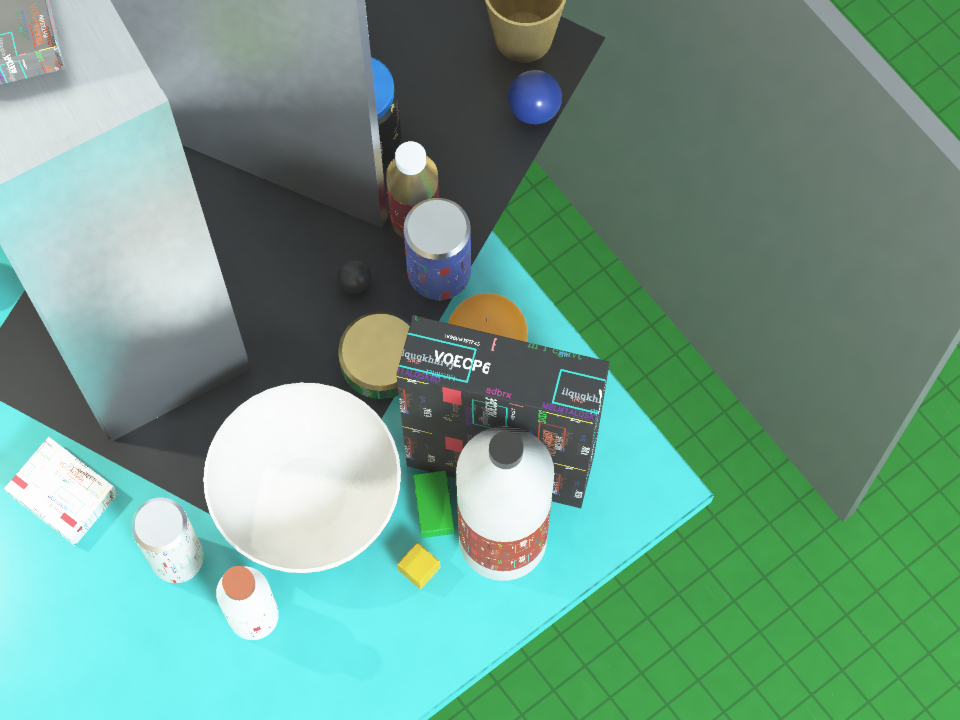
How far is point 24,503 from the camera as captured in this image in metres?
2.18

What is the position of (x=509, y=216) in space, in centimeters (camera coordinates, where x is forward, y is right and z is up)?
(323.0, 4.3, 21.0)

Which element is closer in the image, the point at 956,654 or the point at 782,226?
the point at 782,226

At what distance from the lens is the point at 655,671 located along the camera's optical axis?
3011 mm

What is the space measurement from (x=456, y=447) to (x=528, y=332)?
204 mm

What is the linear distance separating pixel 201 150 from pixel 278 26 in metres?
0.40

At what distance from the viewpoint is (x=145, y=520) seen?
2.06 metres

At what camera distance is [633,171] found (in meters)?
2.91

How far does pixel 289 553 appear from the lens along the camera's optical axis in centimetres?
217.1

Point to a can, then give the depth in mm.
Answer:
(167, 540), 2056 mm

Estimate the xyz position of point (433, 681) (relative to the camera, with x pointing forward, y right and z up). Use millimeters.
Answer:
(2148, -45, -313)

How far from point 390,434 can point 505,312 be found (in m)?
0.17

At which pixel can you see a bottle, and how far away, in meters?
[247, 602], 2.052 meters

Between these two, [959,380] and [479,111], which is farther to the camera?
[959,380]

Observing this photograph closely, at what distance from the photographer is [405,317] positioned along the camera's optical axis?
2270mm

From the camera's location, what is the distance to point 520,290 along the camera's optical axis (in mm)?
2281

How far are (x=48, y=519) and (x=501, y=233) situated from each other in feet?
3.92

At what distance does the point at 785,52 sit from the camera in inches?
89.18
